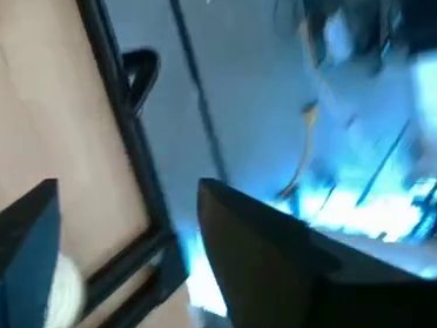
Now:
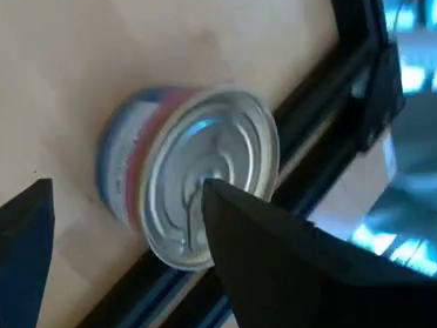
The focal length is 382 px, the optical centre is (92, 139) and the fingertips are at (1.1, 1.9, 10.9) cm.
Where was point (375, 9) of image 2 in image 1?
[165, 212]
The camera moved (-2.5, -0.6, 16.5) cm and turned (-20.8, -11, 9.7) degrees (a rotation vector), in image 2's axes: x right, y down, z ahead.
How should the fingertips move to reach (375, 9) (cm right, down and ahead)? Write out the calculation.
In image 1: (165, 212)
Lens distortion: small
Corrected for the turn = (165, 212) rotated by (20.8, 11, -9.7) degrees = (246, 51)
Disparity in x = 246 - 375 = -129 px
Pixels from centre = 246 - 92 = 154 px
Depth = (focal length * move right - pixels from centre * move ahead) / disparity = (382 * (-2.5) - 154 * 16.5) / (-129) = (-955 - 2541) / (-129) = -3496 / (-129) = 27.1 cm
Right of the camera: about 20.4 cm
Down from the camera: about -9.3 cm
Offset = (right, down, depth) - fingertips = (20.4, -9.3, 27.1) - (1.1, 1.9, 10.9) = (19.3, -11.2, 16.2) cm
Is that point where the fingertips would close? no
